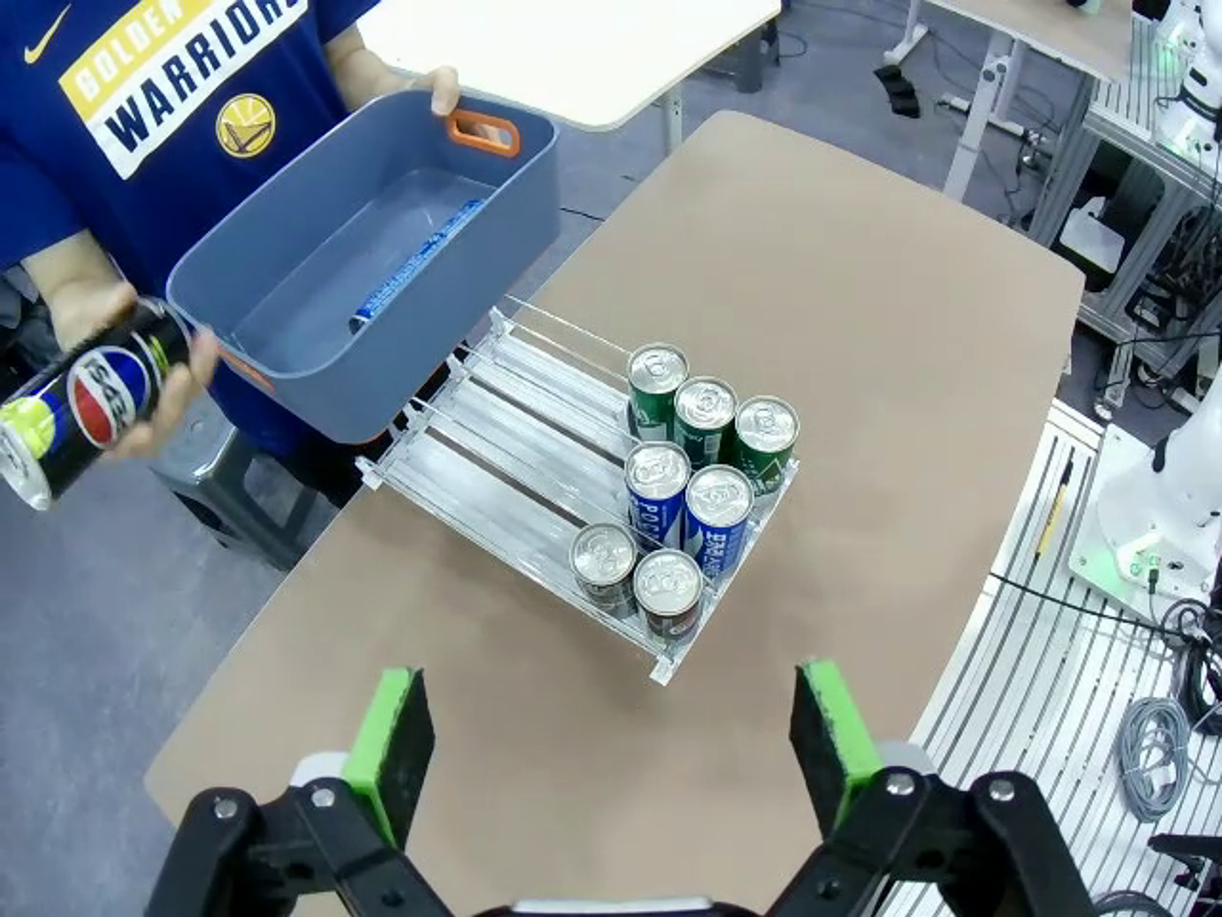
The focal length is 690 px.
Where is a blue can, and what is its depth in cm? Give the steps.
Location: (655, 467)
Edges: (628, 499), (683, 492)
Size in pixels = √((683 - 628)² + (499 - 492)²) = 55 px
Real size ≈ 4.4 cm
Distance = focal length × real size / size in pixels = 690 × 4.4 / 55 = 55.2 cm
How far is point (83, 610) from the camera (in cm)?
158.0
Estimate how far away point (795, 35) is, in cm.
249.2
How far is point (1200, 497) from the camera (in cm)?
54.5
